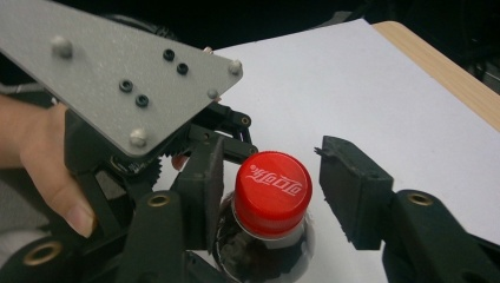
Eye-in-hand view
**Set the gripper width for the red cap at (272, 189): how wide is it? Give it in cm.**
3.1 cm

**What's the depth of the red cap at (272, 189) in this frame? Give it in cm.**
10.4 cm

